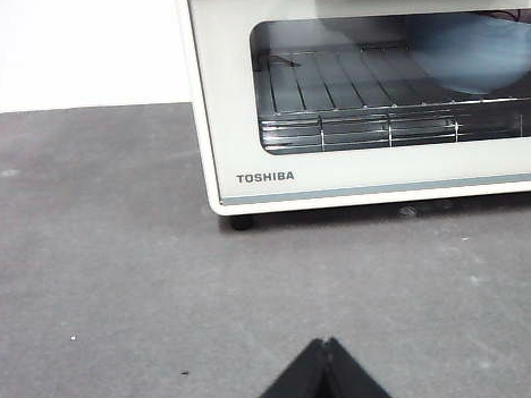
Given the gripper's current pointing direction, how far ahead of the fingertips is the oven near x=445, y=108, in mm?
271 mm ahead.
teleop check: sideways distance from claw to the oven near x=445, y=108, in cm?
Best guess: 8.4 cm to the right.
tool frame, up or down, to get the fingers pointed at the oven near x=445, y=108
It's up.
